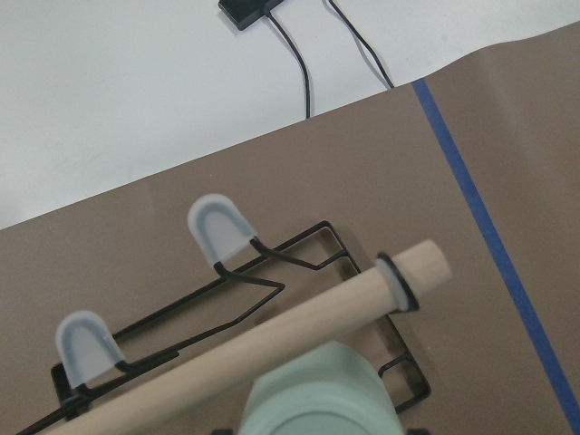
The spot at [568, 383] is at a depth of 26.9 centimeters.
Seen from the camera, the spot at [167, 38] lies at a depth of 50.5 centimeters.
The distance between the lens and the spot at [563, 369] is 27.1 centimeters.
In camera coordinates, the spot at [285, 279] has a depth of 31.0 centimeters.
Looking at the spot at [118, 73] and the spot at [523, 370], the one further back is the spot at [118, 73].
The straight-line distance between the spot at [563, 369] and the spot at [285, 279] is 19.2 centimeters.
The depth of the spot at [556, 53] is 32.0 centimeters.
